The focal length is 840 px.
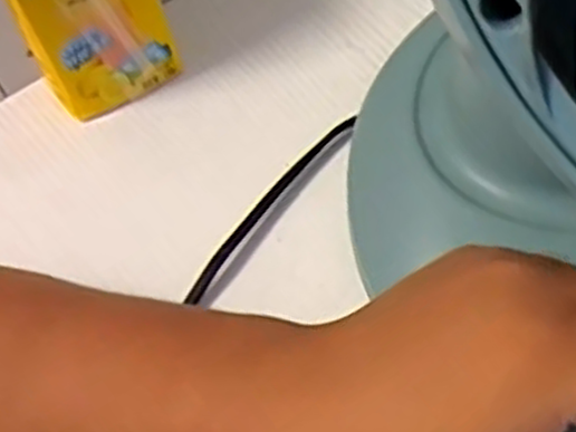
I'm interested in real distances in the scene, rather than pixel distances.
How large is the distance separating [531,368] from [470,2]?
0.274 feet

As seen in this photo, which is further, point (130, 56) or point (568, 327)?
point (130, 56)

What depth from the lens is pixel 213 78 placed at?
0.402m

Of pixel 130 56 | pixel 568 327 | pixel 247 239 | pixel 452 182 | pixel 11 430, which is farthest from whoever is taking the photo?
pixel 130 56

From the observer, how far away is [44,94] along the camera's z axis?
0.410m

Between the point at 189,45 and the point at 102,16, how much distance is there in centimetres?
10.8

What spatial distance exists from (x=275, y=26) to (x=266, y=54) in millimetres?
16

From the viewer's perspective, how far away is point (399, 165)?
312 mm

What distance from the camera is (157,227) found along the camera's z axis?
1.292ft

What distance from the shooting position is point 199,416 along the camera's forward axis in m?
0.220

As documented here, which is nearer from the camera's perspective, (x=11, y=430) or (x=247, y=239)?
(x=11, y=430)

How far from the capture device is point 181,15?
1.480 feet

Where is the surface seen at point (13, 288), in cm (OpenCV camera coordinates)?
(-9.0, 2.4, 28.4)

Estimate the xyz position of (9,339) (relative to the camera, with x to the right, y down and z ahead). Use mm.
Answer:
(-85, 38, 262)

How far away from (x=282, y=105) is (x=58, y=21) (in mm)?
105

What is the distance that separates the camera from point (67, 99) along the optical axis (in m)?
0.388

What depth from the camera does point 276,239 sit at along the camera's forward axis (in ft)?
1.163

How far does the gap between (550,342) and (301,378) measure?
6.5 centimetres

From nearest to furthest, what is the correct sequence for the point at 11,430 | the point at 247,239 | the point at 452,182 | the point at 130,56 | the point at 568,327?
the point at 568,327
the point at 11,430
the point at 452,182
the point at 247,239
the point at 130,56

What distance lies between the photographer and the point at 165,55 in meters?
0.395

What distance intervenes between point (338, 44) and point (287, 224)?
0.103 metres

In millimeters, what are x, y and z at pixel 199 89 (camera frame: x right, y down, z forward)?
(-41, -59, 402)
